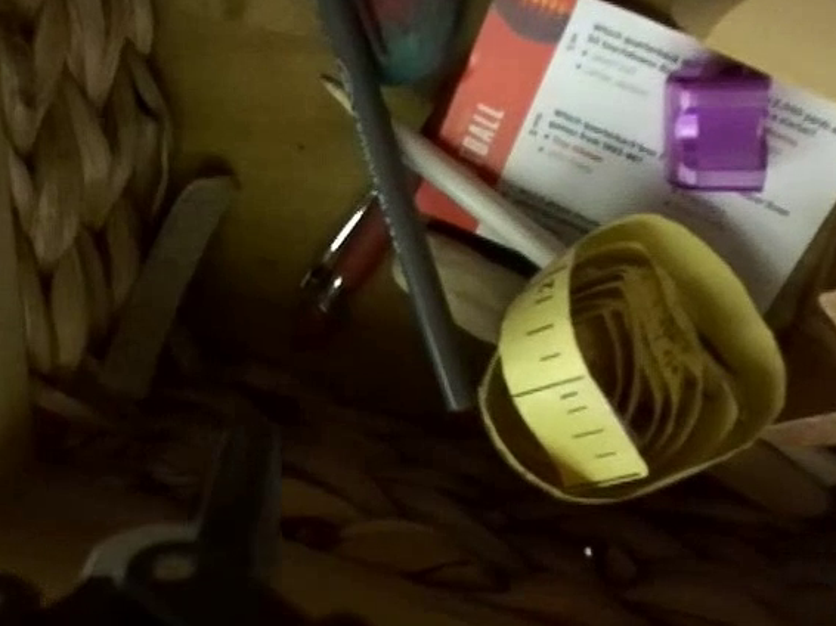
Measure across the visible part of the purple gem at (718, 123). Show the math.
Physical size ~ 2.1 cm
Endpoints: (665, 121), (767, 125)
Apparent size = sqrt((767 - 665)**2 + (125 - 121)**2) = 102 px
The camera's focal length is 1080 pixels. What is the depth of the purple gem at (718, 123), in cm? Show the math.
Depth = focal length * physical size / apparent size = 1080 * 2.1 / 102 = 22.2 cm
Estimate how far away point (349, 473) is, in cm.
28.0
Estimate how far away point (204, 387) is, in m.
0.309
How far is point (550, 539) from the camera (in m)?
0.264
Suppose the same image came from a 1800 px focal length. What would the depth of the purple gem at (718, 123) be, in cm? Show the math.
Depth = focal length * physical size / apparent size = 1800 * 2.1 / 102 = 37.1 cm
